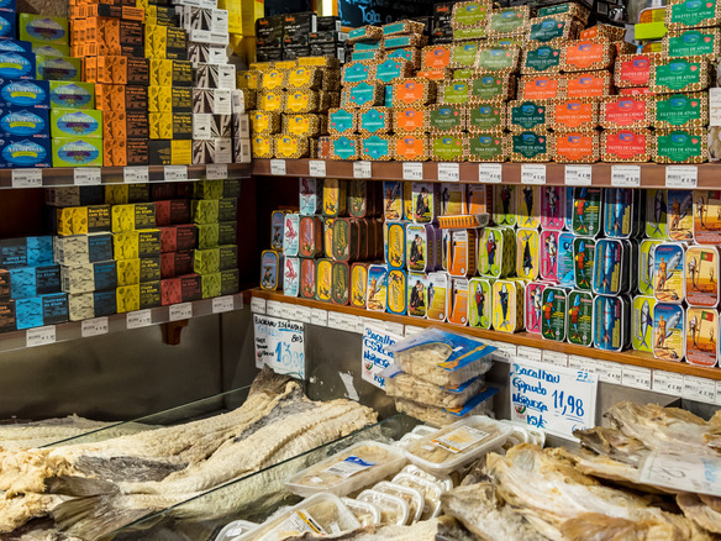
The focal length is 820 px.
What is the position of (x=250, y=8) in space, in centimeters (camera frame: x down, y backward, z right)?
(-150, -474, -63)

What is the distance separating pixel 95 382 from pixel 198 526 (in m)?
2.19

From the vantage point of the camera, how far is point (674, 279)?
3.01 m

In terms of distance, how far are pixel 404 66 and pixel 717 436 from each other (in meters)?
2.31

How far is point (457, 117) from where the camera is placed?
3.54 metres

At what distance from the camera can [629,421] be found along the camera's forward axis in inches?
90.5

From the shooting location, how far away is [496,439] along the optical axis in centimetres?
277

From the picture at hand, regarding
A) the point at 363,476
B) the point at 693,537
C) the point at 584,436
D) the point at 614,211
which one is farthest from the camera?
the point at 614,211

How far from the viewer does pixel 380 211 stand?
4223 millimetres

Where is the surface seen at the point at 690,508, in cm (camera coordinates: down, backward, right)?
(51, -171, 70)

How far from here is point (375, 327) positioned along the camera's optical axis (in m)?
4.04

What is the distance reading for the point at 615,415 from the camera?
2.36m

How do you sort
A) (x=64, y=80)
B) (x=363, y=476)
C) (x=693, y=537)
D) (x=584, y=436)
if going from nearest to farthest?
(x=693, y=537)
(x=584, y=436)
(x=363, y=476)
(x=64, y=80)

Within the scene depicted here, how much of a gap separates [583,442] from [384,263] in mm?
2059

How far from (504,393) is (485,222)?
76cm

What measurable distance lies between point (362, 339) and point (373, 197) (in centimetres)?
72

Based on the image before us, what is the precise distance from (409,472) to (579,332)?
1.07 metres

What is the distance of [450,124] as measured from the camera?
3568 millimetres

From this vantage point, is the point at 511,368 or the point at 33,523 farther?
the point at 511,368

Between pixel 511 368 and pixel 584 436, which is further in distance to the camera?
pixel 511 368

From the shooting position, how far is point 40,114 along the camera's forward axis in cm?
360

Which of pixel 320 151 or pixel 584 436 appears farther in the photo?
pixel 320 151

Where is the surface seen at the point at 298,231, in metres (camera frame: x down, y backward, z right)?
(-0.21, -4.35, -0.33)
